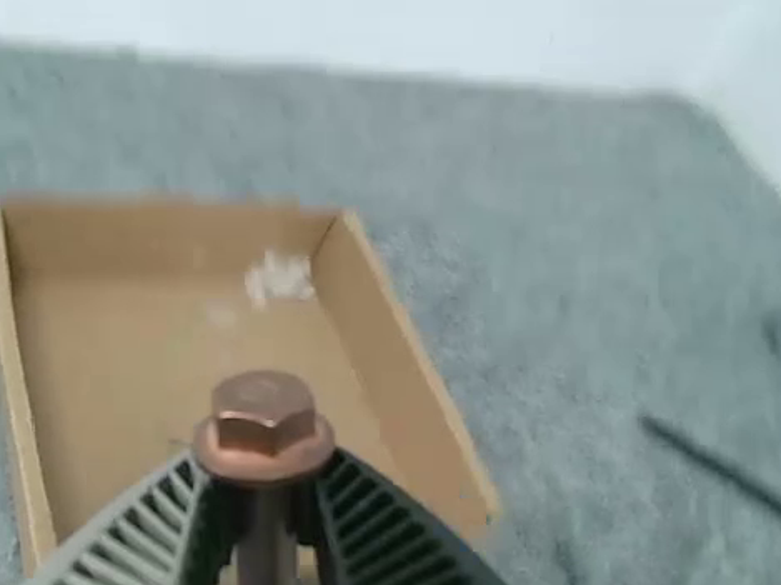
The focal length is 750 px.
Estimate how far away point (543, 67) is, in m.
0.578
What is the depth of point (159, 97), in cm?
41.7
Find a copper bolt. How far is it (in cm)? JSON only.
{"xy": [265, 439], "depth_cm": 10.8}
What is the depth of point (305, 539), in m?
0.120
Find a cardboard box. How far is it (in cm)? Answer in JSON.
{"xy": [124, 310], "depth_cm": 31.0}
